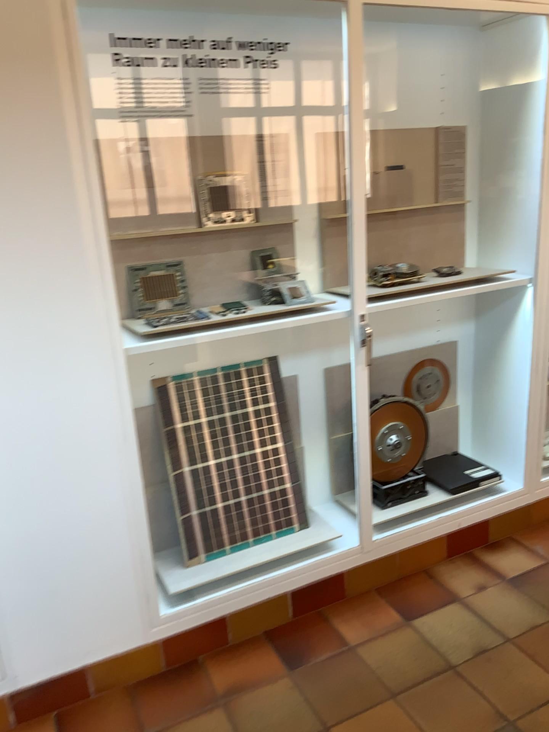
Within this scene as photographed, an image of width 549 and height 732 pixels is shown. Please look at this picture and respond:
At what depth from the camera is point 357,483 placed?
2.33 meters

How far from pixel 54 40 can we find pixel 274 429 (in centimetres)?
154

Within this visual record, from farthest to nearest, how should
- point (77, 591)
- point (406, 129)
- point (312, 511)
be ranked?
point (312, 511) → point (406, 129) → point (77, 591)

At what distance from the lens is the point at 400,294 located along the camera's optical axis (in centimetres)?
230

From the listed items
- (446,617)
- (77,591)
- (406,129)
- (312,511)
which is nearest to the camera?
(77,591)

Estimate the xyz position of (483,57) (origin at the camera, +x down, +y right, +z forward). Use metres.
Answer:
(-1.27, 0.88, 2.56)

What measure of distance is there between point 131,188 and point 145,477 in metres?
1.06

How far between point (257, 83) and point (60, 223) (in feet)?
3.23

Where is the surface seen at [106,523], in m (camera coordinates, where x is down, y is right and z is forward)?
(0.52, -0.53, 1.91)

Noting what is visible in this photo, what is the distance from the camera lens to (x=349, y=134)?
85.0 inches

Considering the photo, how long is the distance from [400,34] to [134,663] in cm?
254

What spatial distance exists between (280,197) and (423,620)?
1.68m

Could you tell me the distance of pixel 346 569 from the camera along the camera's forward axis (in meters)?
2.40

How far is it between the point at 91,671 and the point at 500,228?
7.64 feet

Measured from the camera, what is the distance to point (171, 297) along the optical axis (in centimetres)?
219

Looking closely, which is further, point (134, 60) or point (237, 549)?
point (237, 549)

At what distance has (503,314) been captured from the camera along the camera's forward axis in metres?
2.71

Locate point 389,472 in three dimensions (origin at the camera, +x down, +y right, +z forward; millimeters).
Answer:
(499, 507, 2668)

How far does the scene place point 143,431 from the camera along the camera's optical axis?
2297 mm

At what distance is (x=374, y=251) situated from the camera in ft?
8.40

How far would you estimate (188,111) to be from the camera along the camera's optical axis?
6.95 ft

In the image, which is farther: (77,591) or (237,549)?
(237,549)

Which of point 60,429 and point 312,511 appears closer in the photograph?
point 60,429
